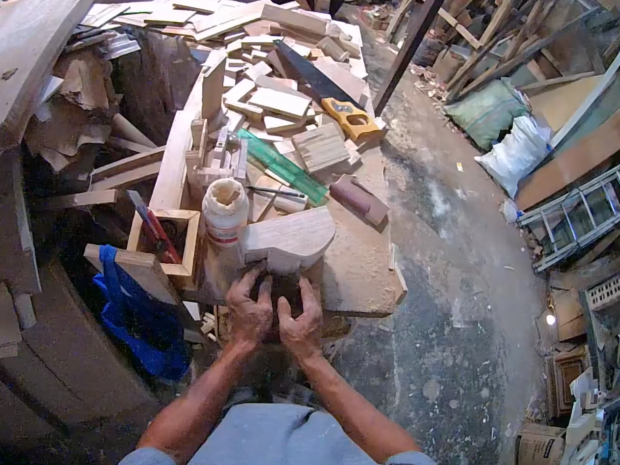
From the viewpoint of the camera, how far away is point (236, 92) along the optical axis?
717mm

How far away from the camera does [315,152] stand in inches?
25.90

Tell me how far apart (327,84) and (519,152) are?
200.3 cm

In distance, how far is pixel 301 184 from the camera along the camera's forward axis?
65.1 centimetres

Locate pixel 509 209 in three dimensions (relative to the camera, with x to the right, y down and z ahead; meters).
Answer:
(1.675, -0.197, 2.124)

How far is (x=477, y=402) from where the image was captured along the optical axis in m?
1.430

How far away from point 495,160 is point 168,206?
247.3 cm

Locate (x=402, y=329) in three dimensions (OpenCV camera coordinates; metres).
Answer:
(0.509, 0.528, 1.542)

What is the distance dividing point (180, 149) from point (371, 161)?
453 millimetres

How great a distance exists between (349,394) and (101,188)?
2.543 ft

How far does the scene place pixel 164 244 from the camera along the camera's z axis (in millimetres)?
454

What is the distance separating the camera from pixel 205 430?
1.097 feet

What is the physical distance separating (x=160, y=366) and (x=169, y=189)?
0.388 metres

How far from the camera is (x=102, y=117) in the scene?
68.6cm

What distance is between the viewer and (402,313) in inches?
63.05

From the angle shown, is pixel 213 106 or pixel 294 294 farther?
pixel 213 106

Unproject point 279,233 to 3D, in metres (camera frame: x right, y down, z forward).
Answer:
(-0.050, 0.002, 0.495)

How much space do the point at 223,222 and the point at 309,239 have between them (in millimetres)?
142

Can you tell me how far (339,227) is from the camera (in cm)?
64.0
